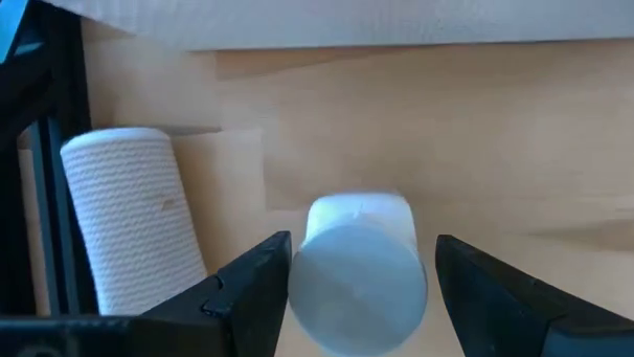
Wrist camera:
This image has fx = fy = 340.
(1) Which direction of camera yaw, right or left, would bring the white gauze roll at (132, 214) closer to the middle of the image?
Solution: Left.
(2) If the items were listed from top to bottom as they appear in the image, would the white cylinder-shaped jar at (357, 277) come after the white gauze roll at (132, 214)?
Solution: Yes.
(3) If this photo were mirrored left-to-right, would the white gauze roll at (132, 214) then appear to the left of the white cylinder-shaped jar at (357, 277)?
Solution: No.
(4) If the camera faces along -z, as in OpenGL, which would have the smaller z coordinate, the white gauze roll at (132, 214) or the white cylinder-shaped jar at (357, 277)?
Solution: The white gauze roll.
(5) If a cord tied at the lens exactly reached the white gauze roll at (132, 214), would it be too short for the white cylinder-shaped jar at (357, 277)?
Solution: No.
